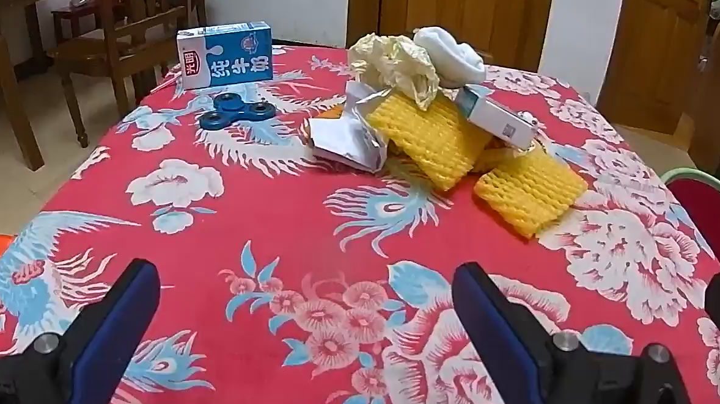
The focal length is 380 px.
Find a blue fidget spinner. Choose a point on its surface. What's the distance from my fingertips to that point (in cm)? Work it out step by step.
Where the fingertips would meet: at (307, 256), depth: about 13.1 cm
Blue fidget spinner: at (232, 108), depth: about 34.8 cm
Forward = object depth - fingertip depth = 34.8 - 13.1 = 21.7 cm
Right of the fingertips: about -7.1 cm
Down from the fingertips: about -8.2 cm
Total distance = sqrt(forward^2 + right^2 + down^2) = sqrt(21.7^2 + (-7.1)^2 + (-8.2)^2) = 24.3 cm
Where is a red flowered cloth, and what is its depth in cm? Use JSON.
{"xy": [307, 384], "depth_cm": 14.5}
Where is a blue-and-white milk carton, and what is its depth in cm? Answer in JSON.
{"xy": [222, 53], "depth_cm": 40.6}
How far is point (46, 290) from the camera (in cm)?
17.8
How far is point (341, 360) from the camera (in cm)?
15.5
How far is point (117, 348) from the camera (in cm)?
7.7
